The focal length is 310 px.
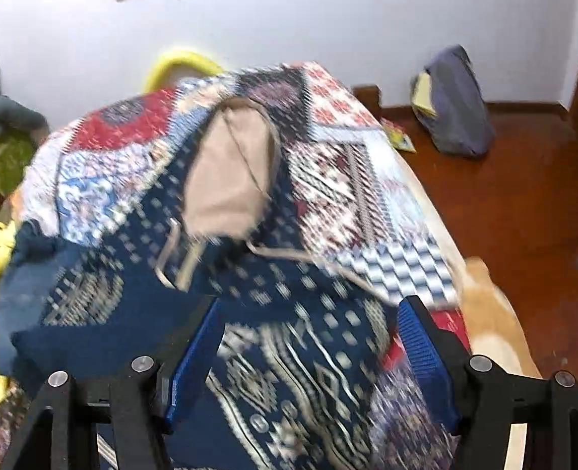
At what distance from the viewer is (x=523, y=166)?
42.29 inches

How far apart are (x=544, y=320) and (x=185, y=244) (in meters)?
0.986

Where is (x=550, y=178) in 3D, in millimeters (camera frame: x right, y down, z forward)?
(1163, -241, 1007)

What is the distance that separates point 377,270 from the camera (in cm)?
32.7

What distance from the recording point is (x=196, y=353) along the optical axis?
83 mm

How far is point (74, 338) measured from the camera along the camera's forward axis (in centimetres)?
29.5

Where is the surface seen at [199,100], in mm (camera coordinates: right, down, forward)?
(-183, -267, 567)

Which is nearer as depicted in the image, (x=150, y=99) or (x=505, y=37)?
(x=150, y=99)

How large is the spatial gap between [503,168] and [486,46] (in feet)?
2.018

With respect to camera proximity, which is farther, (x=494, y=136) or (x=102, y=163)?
(x=494, y=136)

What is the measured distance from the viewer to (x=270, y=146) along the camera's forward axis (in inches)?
17.17

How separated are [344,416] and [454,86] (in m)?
1.289

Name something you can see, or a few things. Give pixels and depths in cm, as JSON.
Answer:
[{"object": "patchwork quilt", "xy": [348, 172], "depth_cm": 45.3}, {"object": "grey bag", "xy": [453, 113], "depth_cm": 107.7}]

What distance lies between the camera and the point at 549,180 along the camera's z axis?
1002 mm

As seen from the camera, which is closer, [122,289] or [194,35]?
[122,289]

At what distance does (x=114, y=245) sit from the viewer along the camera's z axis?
0.350 meters

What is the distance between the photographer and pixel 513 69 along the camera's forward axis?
112.7 centimetres

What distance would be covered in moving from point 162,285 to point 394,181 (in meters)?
0.337
